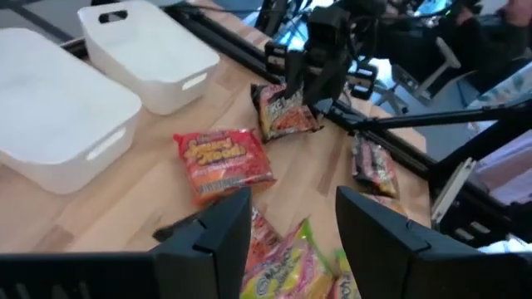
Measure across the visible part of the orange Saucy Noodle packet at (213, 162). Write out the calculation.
Actual span ≈ 12.3 cm
Edges: (186, 170), (262, 149)
Span in the image = √((262 - 186)² + (170 - 149)²) = 79 px
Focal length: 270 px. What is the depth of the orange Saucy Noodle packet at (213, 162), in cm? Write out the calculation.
Depth = focal length × actual span / span in the image = 270 × 12.3 / 79 = 42.0 cm
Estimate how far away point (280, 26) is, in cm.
223.1
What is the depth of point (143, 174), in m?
0.380
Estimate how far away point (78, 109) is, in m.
0.389
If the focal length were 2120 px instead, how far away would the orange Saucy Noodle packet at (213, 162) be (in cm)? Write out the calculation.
Depth = focal length × actual span / span in the image = 2120 × 12.3 / 79 = 330.1 cm
